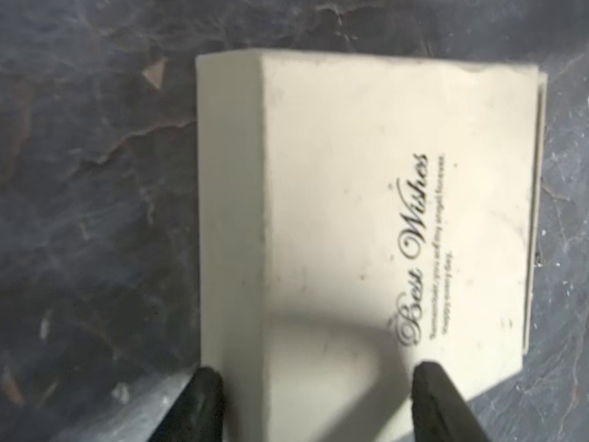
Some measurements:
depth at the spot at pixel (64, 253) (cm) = 9.7
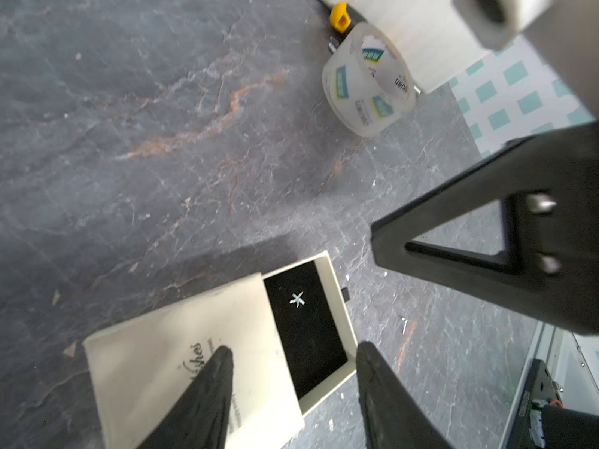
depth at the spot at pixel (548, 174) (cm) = 9.0
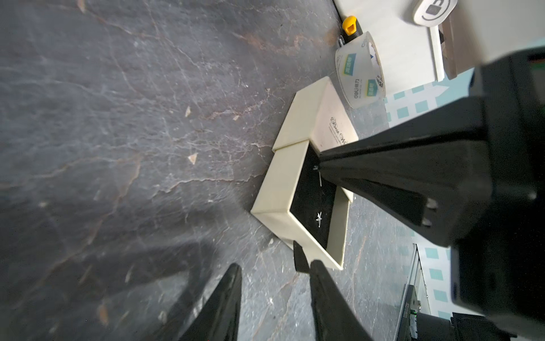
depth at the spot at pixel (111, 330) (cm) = 6.9
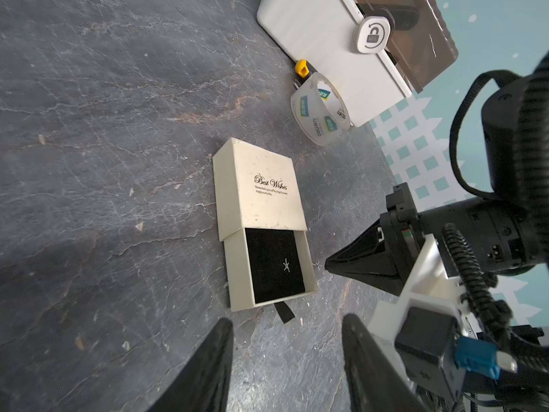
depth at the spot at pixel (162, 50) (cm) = 23.6
